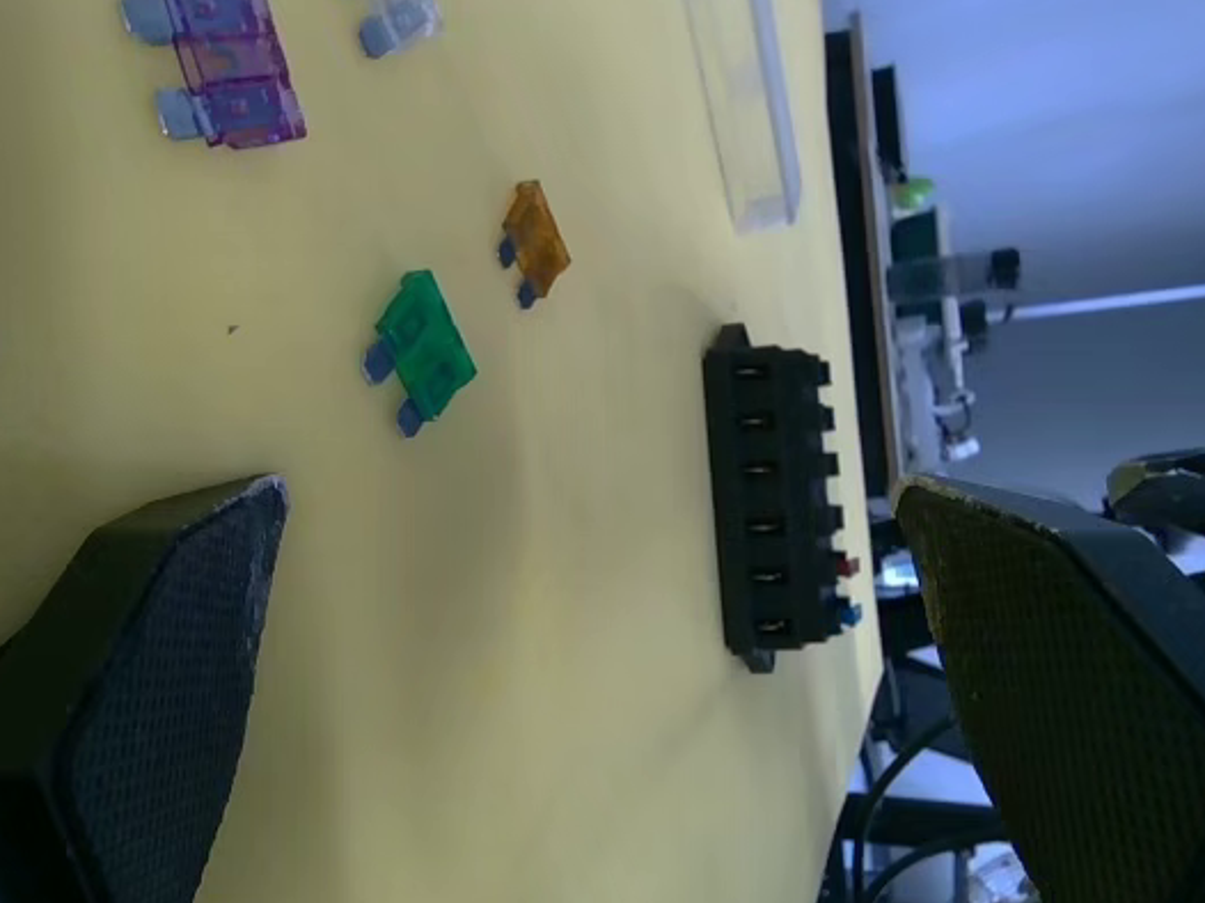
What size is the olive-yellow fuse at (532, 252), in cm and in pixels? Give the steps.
True size ≈ 1.8 cm
Edge pixels: (511, 200), (549, 292)
Apparent size = √((549 - 511)² + (292 - 200)²) = 100 px
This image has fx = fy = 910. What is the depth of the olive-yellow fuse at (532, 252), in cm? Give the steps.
Depth = focal length · true size / apparent size = 910 · 1.8 / 100 = 16.4 cm
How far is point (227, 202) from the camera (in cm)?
10.1
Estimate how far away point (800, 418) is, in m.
0.269
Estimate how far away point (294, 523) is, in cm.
10.5
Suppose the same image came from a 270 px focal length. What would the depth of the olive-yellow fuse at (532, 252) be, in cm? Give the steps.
Depth = focal length · true size / apparent size = 270 · 1.8 / 100 = 4.9 cm
